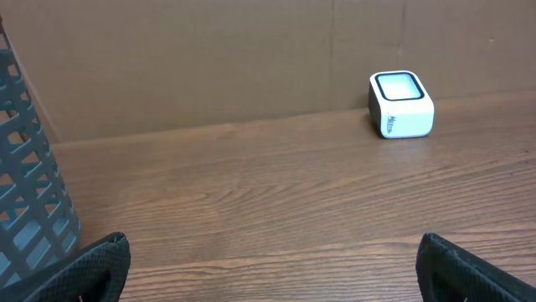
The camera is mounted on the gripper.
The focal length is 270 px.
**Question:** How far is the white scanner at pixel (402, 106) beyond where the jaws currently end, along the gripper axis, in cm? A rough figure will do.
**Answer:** The approach depth from the fingertips to the white scanner at pixel (402, 106) is about 38 centimetres.

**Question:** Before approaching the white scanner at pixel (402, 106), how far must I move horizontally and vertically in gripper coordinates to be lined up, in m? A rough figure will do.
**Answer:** To center the white scanner at pixel (402, 106) on the tool axis, the gripper moves 0.23 metres to the right and 0.06 metres down.

